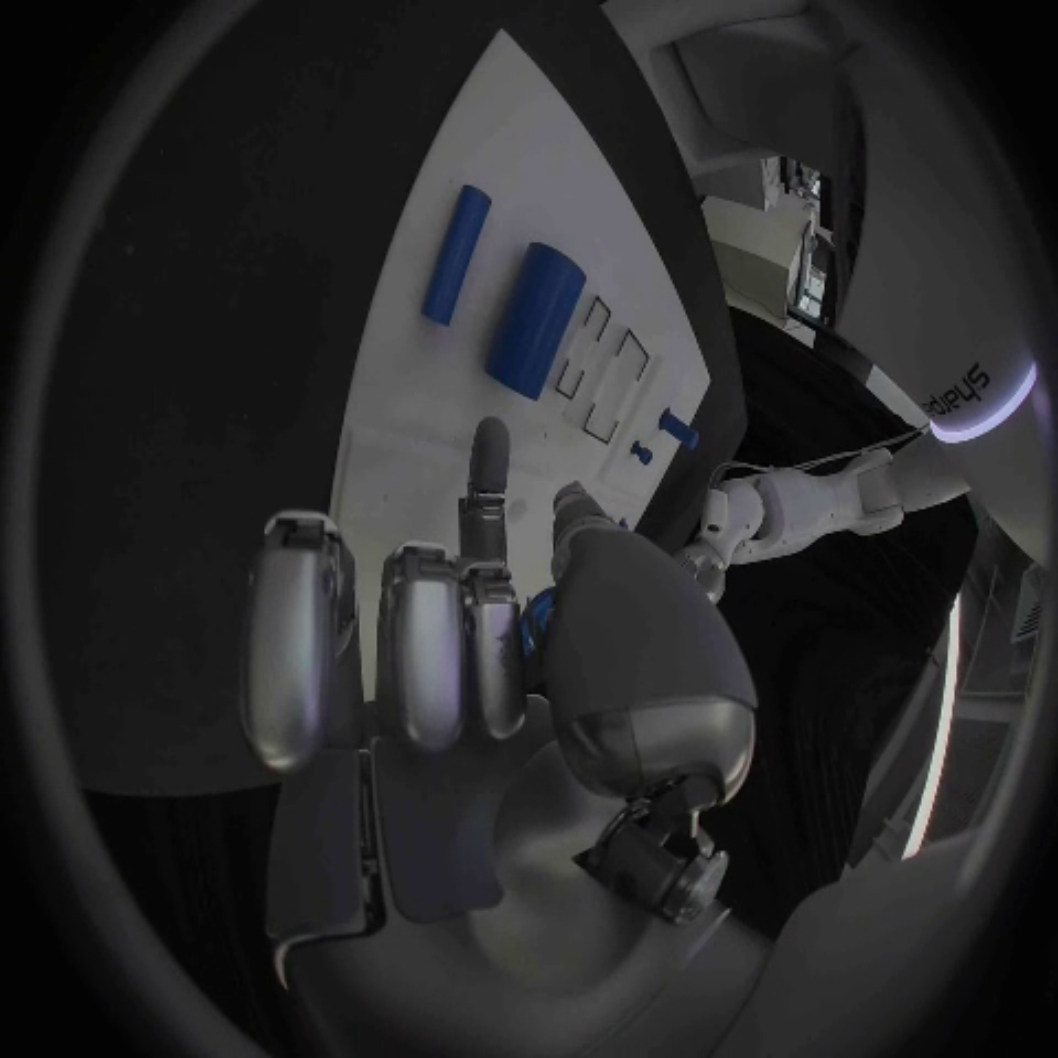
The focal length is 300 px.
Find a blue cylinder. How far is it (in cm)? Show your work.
Pixel: (545, 296)
Endpoints: (510, 386), (560, 254)
Span in the image = sqrt((560 - 510)^2 + (386 - 254)^2) = 141 px
Physical span: about 5.8 cm
Depth = focal length * physical span / span in the image = 300 * 5.8 / 141 = 12.3 cm
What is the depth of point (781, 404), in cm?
107.2
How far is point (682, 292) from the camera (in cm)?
22.1
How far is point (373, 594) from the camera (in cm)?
17.7
